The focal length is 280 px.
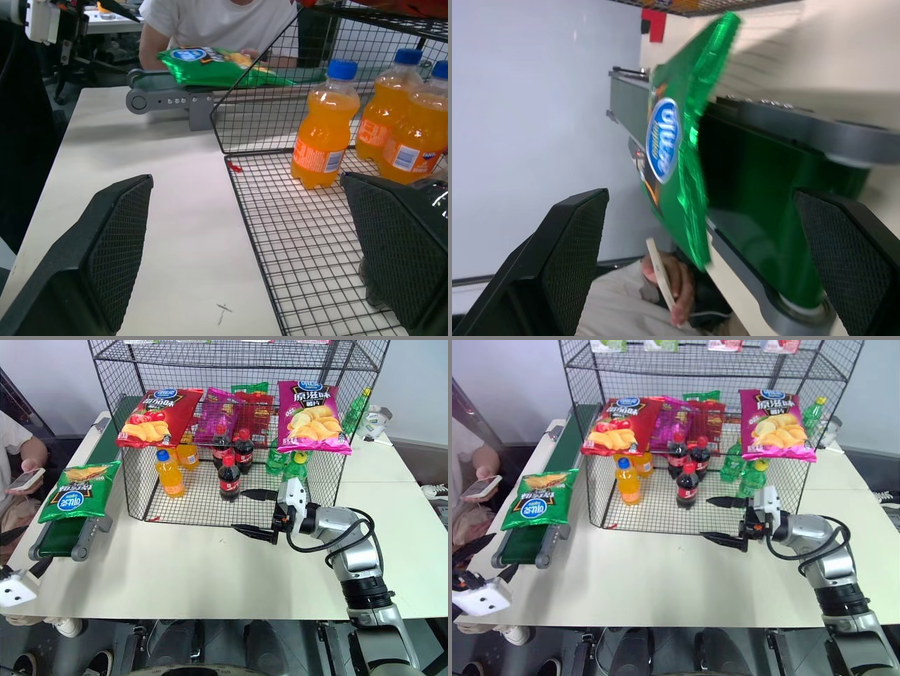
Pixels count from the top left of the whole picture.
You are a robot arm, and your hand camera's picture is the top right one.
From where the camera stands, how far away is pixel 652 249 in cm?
45.9

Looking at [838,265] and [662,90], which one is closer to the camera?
[838,265]

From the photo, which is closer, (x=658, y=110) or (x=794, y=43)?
(x=658, y=110)

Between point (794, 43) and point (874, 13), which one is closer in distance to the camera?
point (874, 13)

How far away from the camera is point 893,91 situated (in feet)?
0.509

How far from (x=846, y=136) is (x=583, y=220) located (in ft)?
0.319

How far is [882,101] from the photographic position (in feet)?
0.526

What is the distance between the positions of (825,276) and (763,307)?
7.4 cm

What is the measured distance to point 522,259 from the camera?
6.0 centimetres

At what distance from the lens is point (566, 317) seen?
0.067m

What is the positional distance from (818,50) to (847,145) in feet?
0.445

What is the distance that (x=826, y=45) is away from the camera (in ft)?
0.645

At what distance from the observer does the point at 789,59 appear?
22.9cm

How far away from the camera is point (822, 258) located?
0.084 m

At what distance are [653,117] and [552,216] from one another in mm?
118

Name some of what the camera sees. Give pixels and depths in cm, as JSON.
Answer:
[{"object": "bag", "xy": [676, 140], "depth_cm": 13.7}]

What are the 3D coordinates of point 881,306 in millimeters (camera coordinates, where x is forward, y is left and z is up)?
(61, -46, -30)

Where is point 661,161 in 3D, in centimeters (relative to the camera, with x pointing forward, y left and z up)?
(16.6, 0.9, 0.5)
